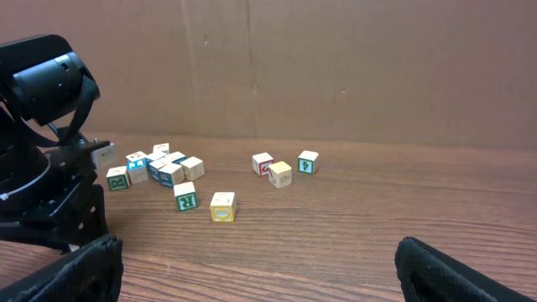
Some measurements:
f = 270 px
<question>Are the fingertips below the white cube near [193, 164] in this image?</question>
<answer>Yes.</answer>
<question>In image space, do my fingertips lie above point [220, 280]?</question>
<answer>Yes.</answer>
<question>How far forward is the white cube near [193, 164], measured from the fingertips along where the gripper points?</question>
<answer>Approximately 35.8 cm.</answer>
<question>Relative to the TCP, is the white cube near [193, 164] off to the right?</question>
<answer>No.</answer>
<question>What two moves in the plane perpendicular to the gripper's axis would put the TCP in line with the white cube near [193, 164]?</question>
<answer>Left by 13.2 cm, down by 15.3 cm.</answer>
